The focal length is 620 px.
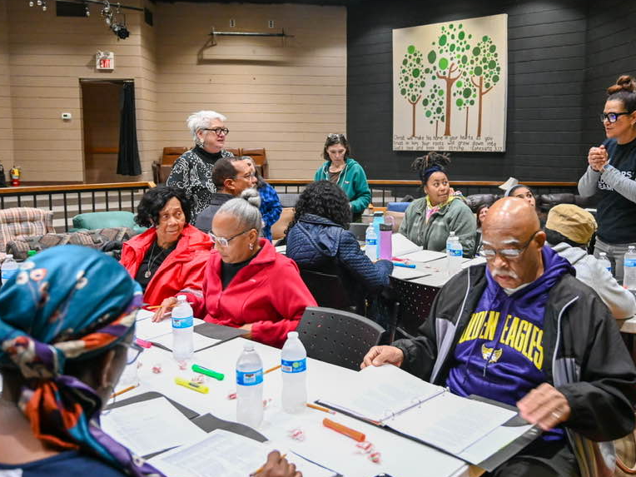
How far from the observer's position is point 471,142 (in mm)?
10835

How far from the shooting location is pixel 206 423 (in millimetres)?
1788

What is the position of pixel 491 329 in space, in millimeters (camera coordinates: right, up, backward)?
(577, -302, -2045)

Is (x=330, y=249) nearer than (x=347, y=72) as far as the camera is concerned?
Yes

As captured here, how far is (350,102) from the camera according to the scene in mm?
12546

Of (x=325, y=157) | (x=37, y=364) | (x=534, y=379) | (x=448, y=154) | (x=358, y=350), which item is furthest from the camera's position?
(x=448, y=154)

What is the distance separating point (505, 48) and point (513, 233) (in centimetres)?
916

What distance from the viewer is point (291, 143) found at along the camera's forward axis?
12.9 metres

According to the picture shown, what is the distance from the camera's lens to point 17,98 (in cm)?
1205

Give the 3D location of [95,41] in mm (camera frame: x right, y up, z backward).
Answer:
(-4117, 3656, -11792)

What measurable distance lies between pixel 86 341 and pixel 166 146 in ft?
40.5

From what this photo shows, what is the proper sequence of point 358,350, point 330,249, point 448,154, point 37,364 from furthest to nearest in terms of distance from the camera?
1. point 448,154
2. point 330,249
3. point 358,350
4. point 37,364

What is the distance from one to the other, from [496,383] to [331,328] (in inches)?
27.7

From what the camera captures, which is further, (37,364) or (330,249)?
(330,249)

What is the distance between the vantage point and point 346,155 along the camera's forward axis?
231 inches

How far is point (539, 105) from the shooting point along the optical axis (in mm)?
10154

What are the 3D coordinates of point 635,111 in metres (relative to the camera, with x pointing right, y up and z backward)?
(1.84, 0.74, -3.52)

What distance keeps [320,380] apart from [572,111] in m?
9.12

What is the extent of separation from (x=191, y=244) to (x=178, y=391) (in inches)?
60.3

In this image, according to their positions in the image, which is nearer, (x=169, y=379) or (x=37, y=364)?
(x=37, y=364)

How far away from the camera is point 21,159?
12.2 metres

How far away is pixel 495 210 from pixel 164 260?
207 cm

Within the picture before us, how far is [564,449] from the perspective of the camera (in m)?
1.82
